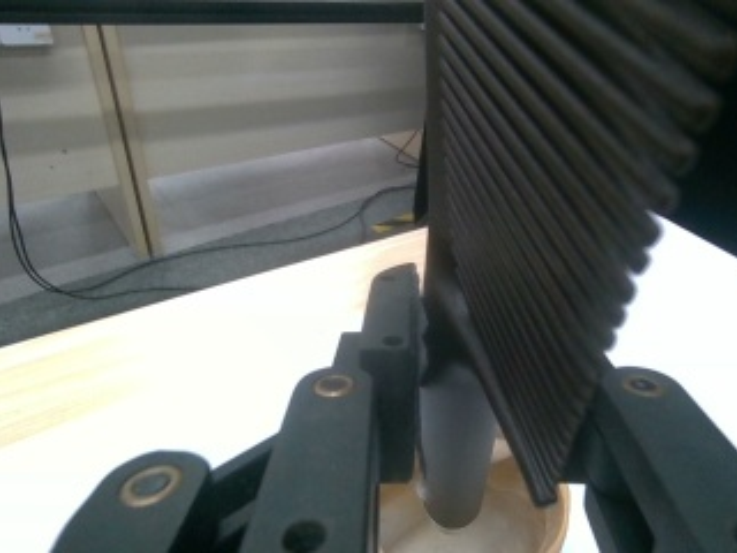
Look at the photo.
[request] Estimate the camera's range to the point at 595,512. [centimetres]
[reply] 7.1
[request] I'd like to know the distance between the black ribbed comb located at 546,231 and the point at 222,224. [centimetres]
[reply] 159.7
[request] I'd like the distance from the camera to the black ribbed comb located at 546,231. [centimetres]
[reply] 5.8
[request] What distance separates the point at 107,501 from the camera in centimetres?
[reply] 5.7
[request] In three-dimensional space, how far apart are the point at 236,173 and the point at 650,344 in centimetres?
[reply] 167.3
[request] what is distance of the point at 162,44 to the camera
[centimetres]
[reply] 118.6
